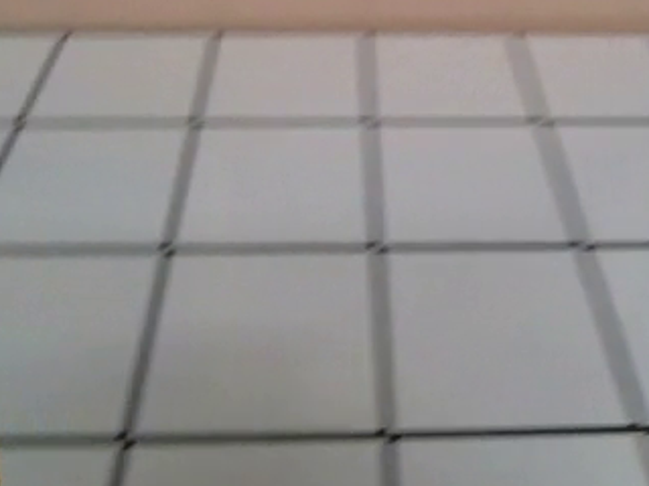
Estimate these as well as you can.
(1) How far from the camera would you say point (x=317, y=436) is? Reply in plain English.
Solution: Estimated at 318 mm.
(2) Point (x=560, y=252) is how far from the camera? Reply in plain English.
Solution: Estimated at 382 mm.
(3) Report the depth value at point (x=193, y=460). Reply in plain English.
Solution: Approximately 313 mm.
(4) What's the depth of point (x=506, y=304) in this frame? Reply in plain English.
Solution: Point (x=506, y=304) sits about 361 mm away.
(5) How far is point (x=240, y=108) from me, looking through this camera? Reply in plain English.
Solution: 468 mm, roughly.
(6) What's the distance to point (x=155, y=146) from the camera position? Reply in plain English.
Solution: I'd estimate 445 mm.
